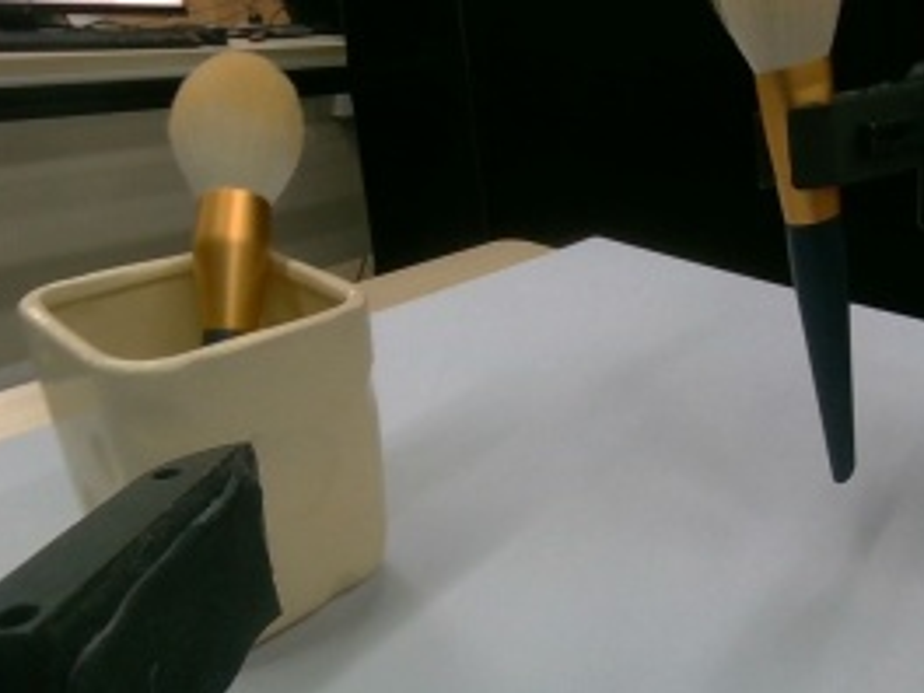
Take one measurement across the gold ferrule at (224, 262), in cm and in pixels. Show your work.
Actual size: about 2.3 cm
Opposite edges: (194, 262), (267, 262)
Size in the image = 267 - 194 = 73 px
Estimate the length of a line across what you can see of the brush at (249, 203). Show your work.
Actual size: about 7.3 cm
Opposite edges: (224, 55), (263, 286)
Size in the image = sqrt((263 - 224)^2 + (286 - 55)^2) = 234 px
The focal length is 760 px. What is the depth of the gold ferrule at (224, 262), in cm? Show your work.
Depth = focal length * actual size / size in the image = 760 * 2.3 / 73 = 23.9 cm
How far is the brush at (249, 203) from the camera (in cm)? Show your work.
Depth = focal length * actual size / size in the image = 760 * 7.3 / 234 = 23.7 cm
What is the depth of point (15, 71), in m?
1.183
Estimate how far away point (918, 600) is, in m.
0.286
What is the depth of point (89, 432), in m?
0.212
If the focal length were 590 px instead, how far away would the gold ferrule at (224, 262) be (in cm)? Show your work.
Depth = focal length * actual size / size in the image = 590 * 2.3 / 73 = 18.6 cm
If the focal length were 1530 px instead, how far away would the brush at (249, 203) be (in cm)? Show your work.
Depth = focal length * actual size / size in the image = 1530 * 7.3 / 234 = 47.7 cm
